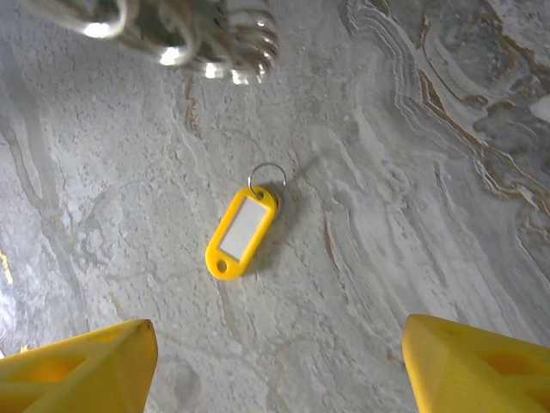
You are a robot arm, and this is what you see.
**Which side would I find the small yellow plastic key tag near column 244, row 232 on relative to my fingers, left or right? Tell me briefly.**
Left, judging by the image.

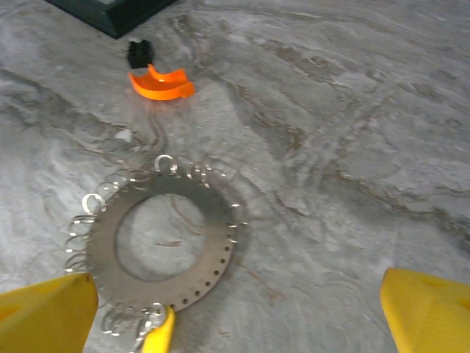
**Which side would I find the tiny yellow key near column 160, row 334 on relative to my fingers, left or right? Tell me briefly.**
Left, judging by the image.

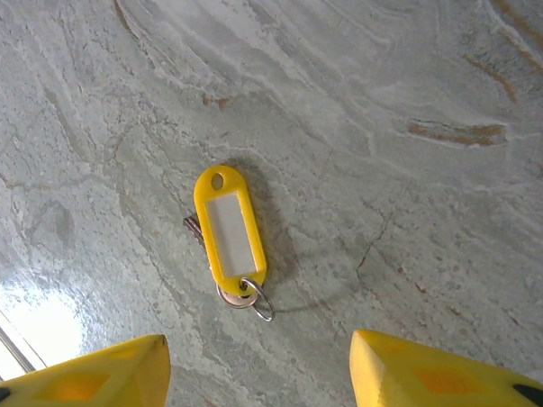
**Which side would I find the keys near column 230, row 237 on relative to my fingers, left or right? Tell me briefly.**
Left, judging by the image.

